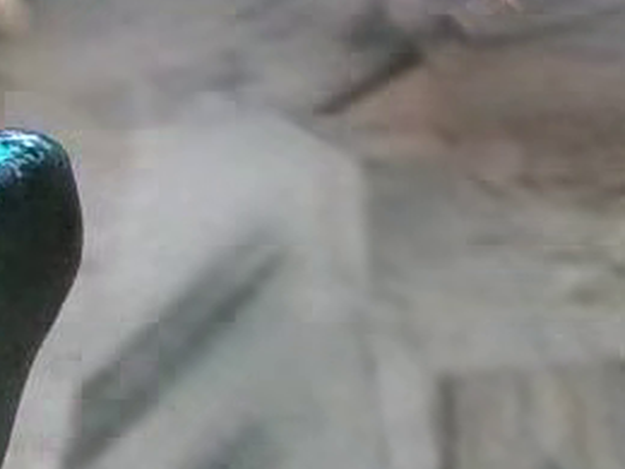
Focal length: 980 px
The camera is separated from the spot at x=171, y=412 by 98.4 cm.
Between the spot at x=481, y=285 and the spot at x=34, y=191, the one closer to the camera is the spot at x=34, y=191.
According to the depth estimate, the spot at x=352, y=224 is 113.1 cm from the camera.
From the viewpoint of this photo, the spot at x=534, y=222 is 110.0 cm away.
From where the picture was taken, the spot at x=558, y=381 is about 95.5 cm away.
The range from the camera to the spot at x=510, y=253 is 107.2 cm.
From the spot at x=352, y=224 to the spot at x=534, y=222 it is 20.6 cm.
